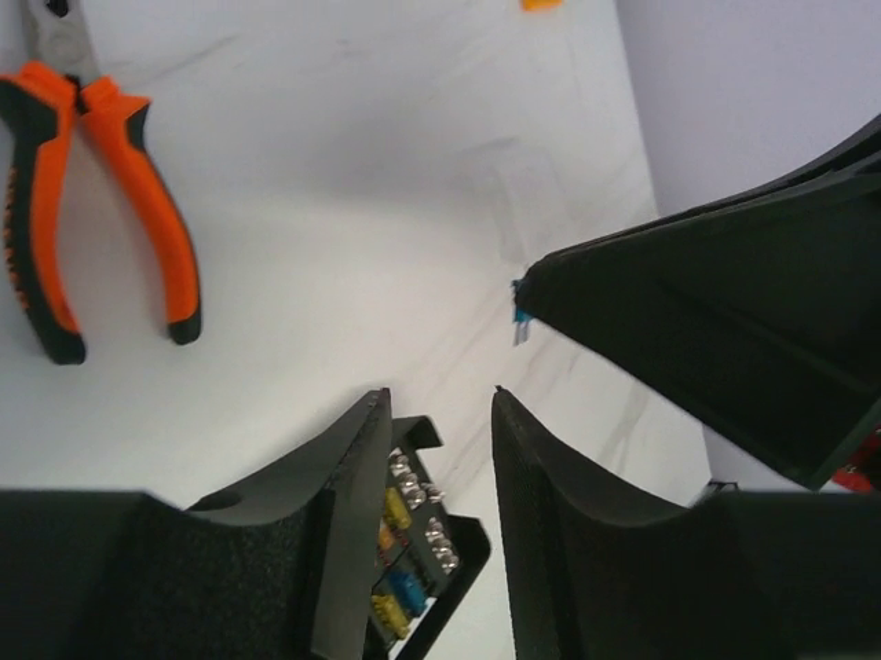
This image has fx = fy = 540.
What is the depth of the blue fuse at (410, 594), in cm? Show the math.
Real size ≈ 2.2 cm
Edge pixels: (398, 571), (421, 615)
Apparent size = √((421 − 398)² + (615 − 571)²) = 50 px
Depth = focal length × real size ÷ apparent size = 540 × 2.2 ÷ 50 = 23.8 cm
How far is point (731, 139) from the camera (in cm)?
64.0
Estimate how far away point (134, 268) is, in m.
0.199
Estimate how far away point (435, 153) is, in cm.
34.9
